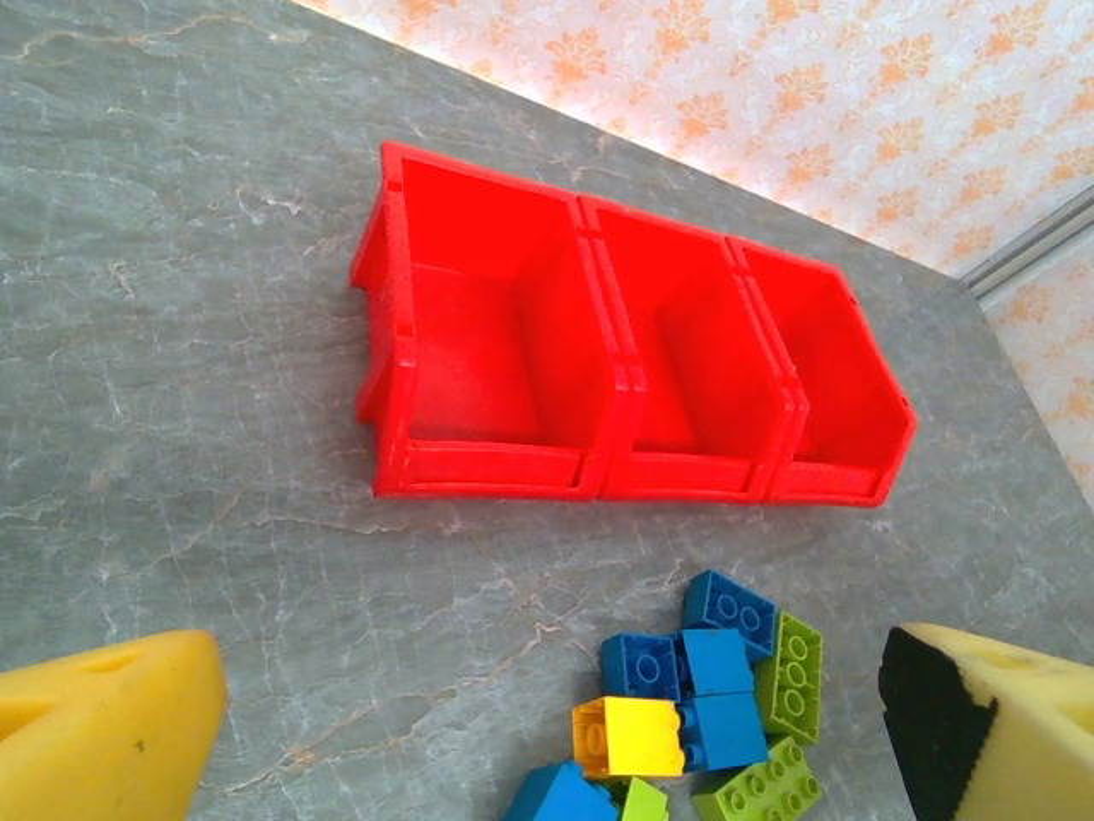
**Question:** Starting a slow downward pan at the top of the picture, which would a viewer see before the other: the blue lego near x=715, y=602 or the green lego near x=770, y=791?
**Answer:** The blue lego

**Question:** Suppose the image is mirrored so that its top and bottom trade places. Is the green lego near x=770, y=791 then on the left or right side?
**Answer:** Right

